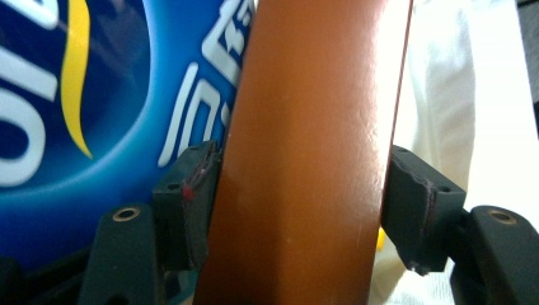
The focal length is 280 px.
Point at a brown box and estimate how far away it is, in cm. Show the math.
Pixel: (312, 127)
Opposite edges: (226, 140), (387, 166)
Size in the image = √((387 - 226)² + (166 - 140)²) = 163 px
Physical size ≈ 5.0 cm
Depth = focal length × physical size / size in the image = 280 × 5.0 / 163 = 8.6 cm
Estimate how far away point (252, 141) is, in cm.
8.7
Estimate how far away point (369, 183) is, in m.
0.081
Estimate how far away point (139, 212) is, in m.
0.064
